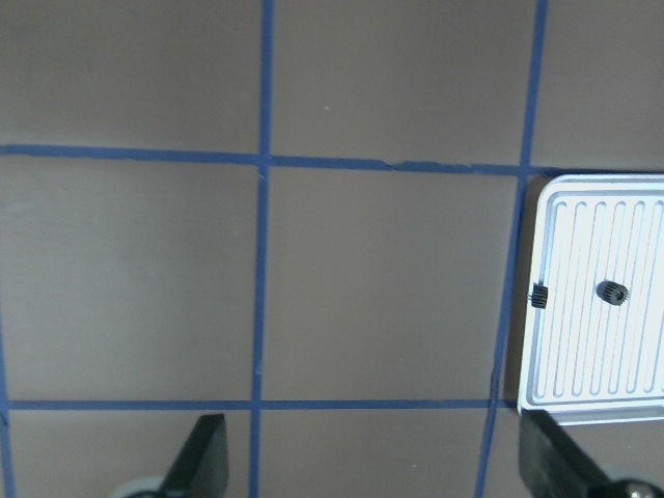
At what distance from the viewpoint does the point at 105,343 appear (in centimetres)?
45.5

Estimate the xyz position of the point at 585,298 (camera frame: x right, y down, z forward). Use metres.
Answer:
(0.252, 0.049, 0.483)

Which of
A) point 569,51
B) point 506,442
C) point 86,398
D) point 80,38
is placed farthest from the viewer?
point 506,442

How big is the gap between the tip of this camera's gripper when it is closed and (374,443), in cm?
37.2

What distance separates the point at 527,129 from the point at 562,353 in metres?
0.230

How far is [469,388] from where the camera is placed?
0.497 m

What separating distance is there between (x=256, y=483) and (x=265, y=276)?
0.224 meters

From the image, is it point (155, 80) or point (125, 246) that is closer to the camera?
point (155, 80)

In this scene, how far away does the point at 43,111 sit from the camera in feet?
1.333

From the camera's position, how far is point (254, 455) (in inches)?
19.40

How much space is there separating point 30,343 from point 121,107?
23.6 cm

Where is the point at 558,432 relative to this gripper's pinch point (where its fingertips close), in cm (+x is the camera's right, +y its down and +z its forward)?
(4.8, -0.9, -3.2)

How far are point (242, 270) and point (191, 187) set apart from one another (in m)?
0.088

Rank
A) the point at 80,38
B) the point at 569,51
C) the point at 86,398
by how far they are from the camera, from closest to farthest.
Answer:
the point at 80,38
the point at 569,51
the point at 86,398

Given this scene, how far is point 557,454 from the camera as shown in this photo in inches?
4.72

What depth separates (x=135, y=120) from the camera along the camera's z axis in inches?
16.30

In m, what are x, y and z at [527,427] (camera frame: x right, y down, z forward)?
(0.056, 0.052, 0.139)

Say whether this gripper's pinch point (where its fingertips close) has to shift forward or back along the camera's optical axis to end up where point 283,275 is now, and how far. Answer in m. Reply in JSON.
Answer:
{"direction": "forward", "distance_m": 0.294}

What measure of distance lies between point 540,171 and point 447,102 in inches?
4.37

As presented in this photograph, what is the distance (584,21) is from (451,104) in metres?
0.139

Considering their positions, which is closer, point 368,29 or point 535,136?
point 368,29

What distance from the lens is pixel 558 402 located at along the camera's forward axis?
50.6 cm

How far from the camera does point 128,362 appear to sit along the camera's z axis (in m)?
0.460

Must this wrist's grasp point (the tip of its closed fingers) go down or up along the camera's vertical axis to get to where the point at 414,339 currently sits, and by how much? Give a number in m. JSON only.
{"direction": "down", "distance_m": 0.033}

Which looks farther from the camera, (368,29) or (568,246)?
(568,246)

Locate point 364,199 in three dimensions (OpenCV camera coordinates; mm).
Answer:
(28, -46, 445)

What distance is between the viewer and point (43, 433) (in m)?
0.469
